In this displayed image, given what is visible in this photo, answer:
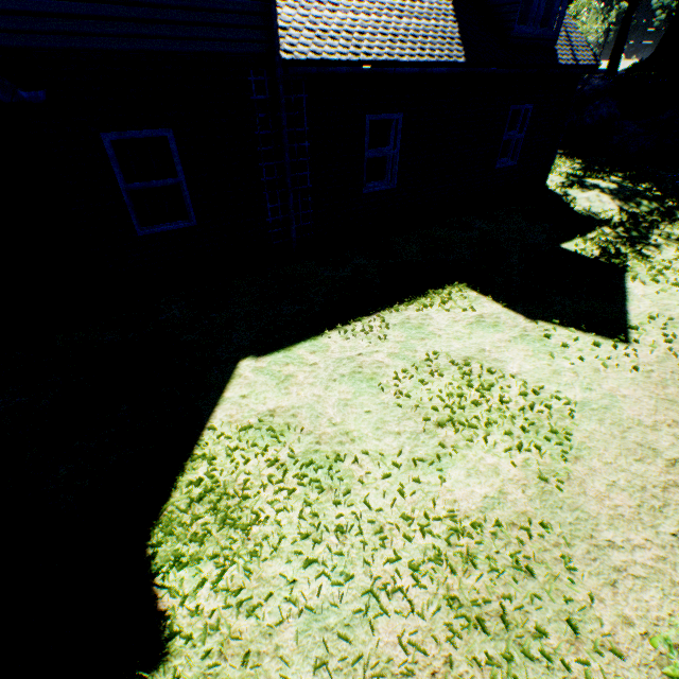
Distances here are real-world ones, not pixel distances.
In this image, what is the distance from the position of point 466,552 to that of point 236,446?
8.32 feet

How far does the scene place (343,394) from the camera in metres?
4.53

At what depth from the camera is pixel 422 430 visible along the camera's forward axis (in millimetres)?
4082

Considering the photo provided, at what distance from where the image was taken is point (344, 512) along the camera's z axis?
3.31 metres

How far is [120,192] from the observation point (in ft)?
18.5

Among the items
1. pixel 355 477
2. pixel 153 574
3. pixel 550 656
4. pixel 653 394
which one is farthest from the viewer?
pixel 653 394

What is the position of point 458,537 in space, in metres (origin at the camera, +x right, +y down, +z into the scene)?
(1.09, 1.81, 3.11)

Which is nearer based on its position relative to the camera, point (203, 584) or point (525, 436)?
point (203, 584)

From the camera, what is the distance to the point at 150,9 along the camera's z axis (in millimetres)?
4758

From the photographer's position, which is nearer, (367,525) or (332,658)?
(332,658)

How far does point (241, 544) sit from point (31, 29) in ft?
21.8

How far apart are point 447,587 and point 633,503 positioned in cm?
218

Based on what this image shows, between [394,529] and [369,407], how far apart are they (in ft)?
4.86

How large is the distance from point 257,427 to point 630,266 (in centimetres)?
854

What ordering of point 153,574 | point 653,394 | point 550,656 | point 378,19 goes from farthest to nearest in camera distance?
point 378,19
point 653,394
point 153,574
point 550,656

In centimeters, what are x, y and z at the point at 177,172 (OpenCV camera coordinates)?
(-283, -292, 593)

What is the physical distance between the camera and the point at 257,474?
3.63 metres

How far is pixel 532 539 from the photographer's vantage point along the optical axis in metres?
3.12

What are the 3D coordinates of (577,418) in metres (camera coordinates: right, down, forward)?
(2.97, 0.99, 4.24)

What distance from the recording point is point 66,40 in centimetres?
449

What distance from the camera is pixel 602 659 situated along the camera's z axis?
2.49 meters

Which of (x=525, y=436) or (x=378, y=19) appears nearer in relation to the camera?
(x=525, y=436)

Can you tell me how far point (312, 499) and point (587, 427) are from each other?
11.2 ft
